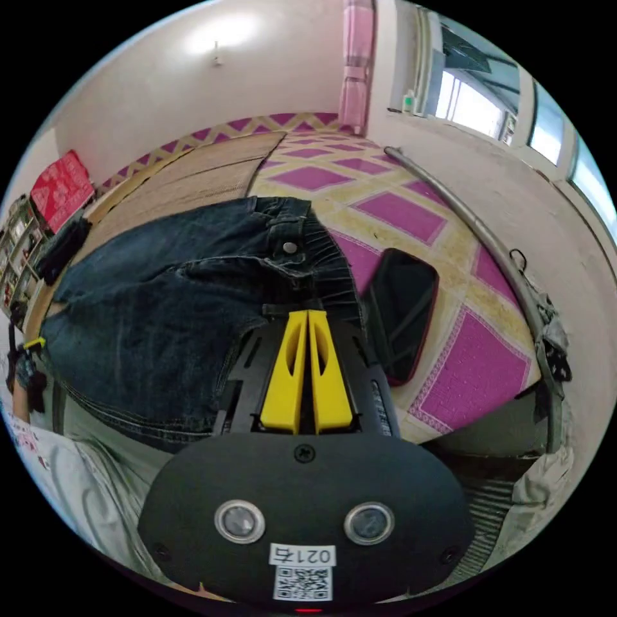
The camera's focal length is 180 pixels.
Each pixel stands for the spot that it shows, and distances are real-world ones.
Query: Measure how far the spot at (154, 344) and the spot at (450, 306) are from each other. A rough figure will do. Write numbers in words.
Result: three hundred eighty-six millimetres
Query: does the spot at (450, 311) exceed 400 millimetres in distance from the camera
True or false?
Result: false
Query: Let me check the distance from the spot at (172, 351) to the spot at (448, 183). A rough figure will do. Write numbers in words.
Result: seven hundred fifty millimetres
Query: What depth does the camera see the spot at (154, 344) at? A rough figure will do. Write numbers in words.
Result: one hundred sixty-five millimetres
Query: Along the viewing direction, how far away is the spot at (406, 303)? A rough figure will do. Write numbers in words.
Result: one hundred ninety millimetres
